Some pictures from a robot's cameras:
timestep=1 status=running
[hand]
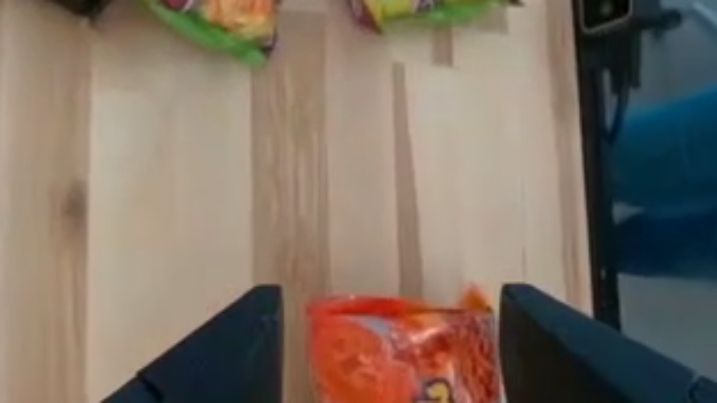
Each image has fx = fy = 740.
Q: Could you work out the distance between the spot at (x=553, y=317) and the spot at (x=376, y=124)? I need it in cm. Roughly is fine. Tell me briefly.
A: Roughly 37 centimetres in a straight line.
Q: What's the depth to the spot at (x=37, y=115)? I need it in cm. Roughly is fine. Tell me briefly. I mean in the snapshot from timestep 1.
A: Close to 37 centimetres.
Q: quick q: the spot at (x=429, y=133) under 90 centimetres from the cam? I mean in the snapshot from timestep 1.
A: Yes.
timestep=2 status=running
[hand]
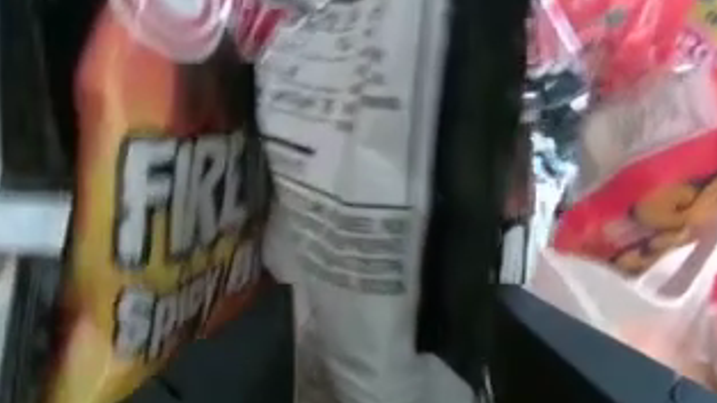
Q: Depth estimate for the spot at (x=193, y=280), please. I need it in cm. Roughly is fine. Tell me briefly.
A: Around 12 centimetres.
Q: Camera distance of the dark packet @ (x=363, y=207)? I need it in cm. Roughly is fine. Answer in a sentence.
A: It's about 9 centimetres away.
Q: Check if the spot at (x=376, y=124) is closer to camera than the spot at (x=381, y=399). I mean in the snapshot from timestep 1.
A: No.
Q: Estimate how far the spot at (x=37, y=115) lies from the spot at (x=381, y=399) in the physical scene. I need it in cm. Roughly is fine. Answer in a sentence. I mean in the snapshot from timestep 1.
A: The distance is about 23 centimetres.
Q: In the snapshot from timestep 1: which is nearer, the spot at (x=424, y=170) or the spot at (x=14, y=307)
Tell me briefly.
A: The spot at (x=14, y=307).
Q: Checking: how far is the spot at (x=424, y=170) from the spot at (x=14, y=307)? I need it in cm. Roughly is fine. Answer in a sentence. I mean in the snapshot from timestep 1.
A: I'd say 25 centimetres.
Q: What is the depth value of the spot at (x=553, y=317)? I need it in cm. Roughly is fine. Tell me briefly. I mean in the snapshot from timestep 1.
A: Somewhere near 9 centimetres.
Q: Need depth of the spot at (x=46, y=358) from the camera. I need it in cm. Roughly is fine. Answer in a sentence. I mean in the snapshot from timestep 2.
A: The spot at (x=46, y=358) sits about 11 centimetres away.
